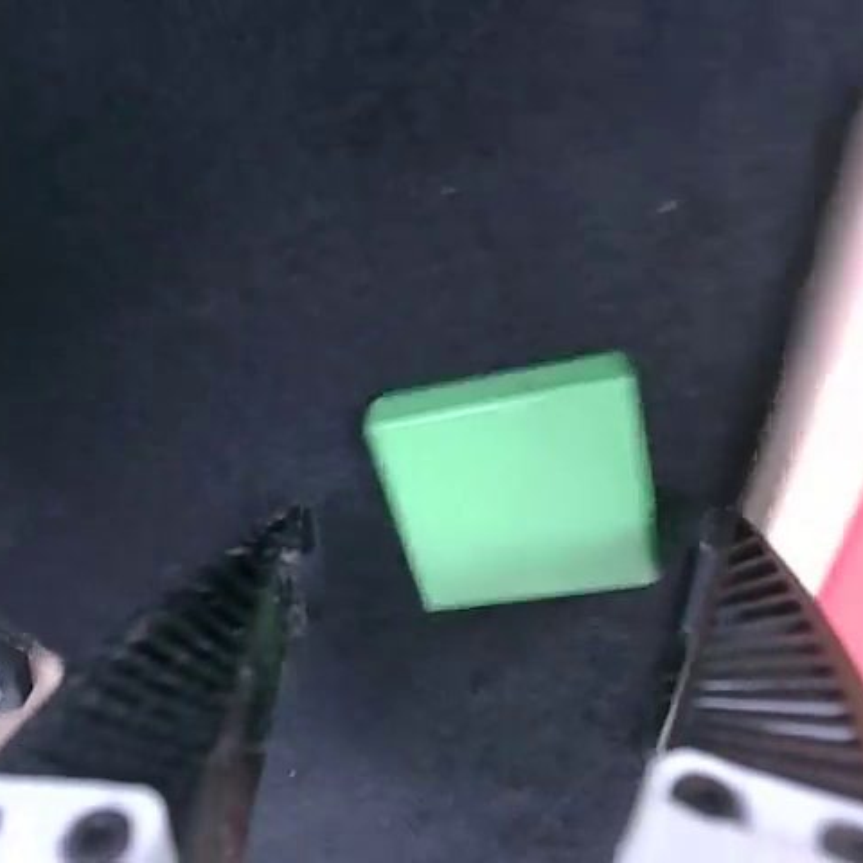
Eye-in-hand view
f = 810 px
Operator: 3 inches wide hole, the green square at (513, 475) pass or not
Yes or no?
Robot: Yes.
